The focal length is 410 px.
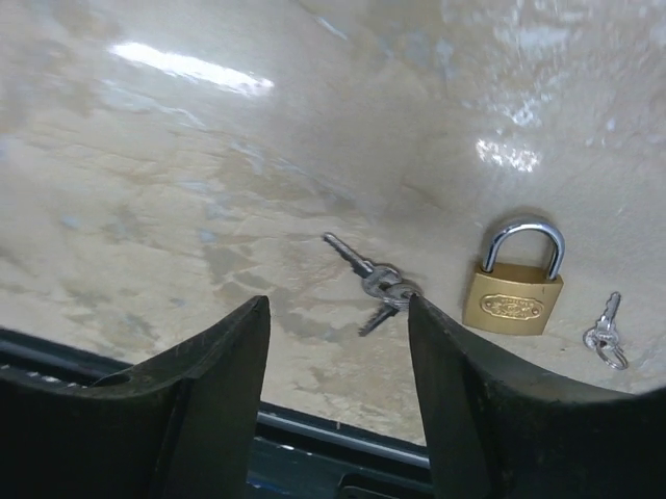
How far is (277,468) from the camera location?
1.015 feet

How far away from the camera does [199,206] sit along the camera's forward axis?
0.19 m

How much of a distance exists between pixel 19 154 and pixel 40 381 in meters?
0.19

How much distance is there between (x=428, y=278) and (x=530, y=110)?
8.3 cm

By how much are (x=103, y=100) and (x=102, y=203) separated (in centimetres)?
5.3

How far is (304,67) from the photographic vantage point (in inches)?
5.86

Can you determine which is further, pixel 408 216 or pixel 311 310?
pixel 311 310

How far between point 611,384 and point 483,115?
0.16 m

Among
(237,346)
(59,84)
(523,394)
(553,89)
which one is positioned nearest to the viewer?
(523,394)

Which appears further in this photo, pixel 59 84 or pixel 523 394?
pixel 59 84

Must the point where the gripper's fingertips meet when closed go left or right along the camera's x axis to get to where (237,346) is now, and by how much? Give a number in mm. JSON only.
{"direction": "left", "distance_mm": 25}

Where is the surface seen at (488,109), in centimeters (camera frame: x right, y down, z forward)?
(5.3, -5.3, 14.6)

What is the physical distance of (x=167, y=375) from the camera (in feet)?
0.25

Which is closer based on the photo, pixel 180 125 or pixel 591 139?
pixel 591 139

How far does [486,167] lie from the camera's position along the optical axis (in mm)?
158

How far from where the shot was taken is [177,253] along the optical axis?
210 millimetres

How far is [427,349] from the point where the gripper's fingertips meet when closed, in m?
0.04

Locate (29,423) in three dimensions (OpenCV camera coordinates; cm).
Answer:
(-3.1, 1.7, 4.0)

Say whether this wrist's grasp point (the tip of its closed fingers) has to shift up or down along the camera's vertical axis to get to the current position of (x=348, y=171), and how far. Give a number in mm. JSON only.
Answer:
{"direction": "up", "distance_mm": 53}

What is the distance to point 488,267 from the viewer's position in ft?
0.57

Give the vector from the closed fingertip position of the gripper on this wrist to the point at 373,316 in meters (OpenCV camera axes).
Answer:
(0.018, 0.014, 0.063)

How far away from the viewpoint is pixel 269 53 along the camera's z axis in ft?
0.49

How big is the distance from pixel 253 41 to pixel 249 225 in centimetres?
7.9

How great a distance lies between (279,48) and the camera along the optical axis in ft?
0.48

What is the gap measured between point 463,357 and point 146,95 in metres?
0.16

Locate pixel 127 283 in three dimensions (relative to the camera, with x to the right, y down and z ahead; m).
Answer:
(-0.121, 0.016, 0.230)

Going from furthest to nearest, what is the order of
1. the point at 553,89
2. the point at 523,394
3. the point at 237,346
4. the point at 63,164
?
1. the point at 63,164
2. the point at 553,89
3. the point at 237,346
4. the point at 523,394
